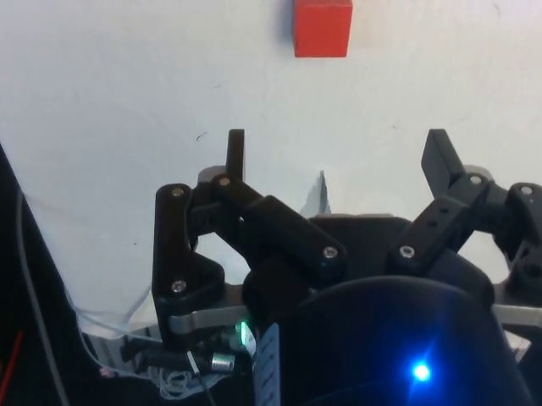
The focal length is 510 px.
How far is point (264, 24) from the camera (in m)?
0.507
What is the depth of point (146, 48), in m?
0.521
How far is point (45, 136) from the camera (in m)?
0.594
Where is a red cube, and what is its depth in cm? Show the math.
Location: (323, 21)
Endpoints: (294, 28), (349, 28)
Apparent span = 349 − 294 = 55 px
Physical span ≈ 4.9 cm
Distance = focal length × physical span ÷ apparent span = 510 × 4.9 ÷ 55 = 45.4 cm
